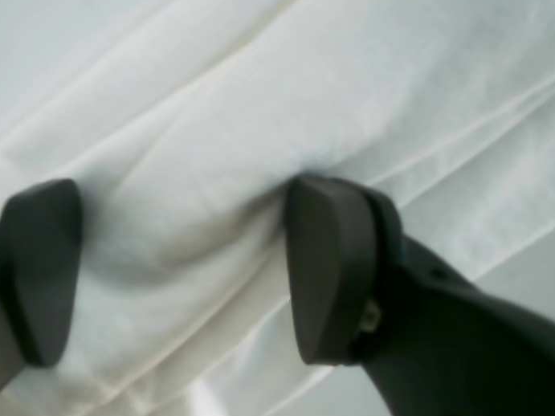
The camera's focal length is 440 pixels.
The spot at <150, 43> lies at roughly 108mm from the camera.
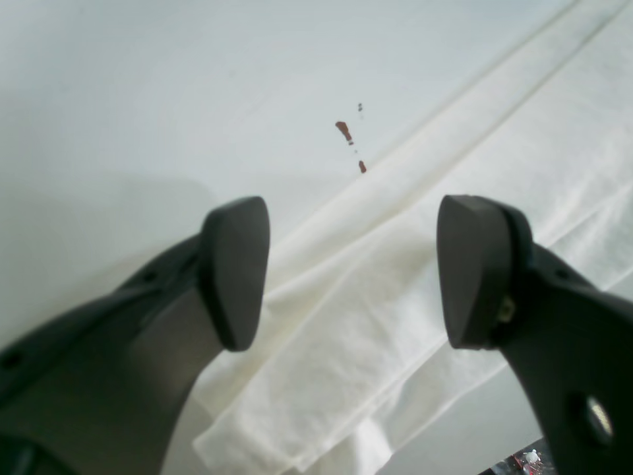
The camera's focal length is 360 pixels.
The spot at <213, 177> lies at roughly 156mm from the camera.
